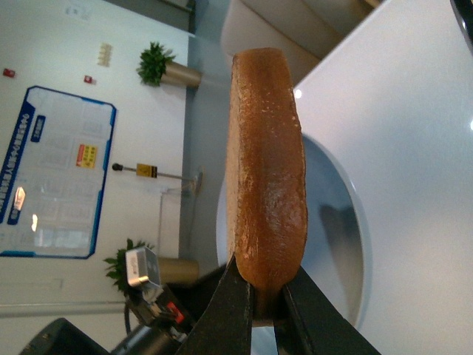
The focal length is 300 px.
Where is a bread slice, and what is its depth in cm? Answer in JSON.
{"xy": [267, 207], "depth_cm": 7.8}
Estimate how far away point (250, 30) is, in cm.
88.8
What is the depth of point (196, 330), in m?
0.061
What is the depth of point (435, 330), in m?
0.403
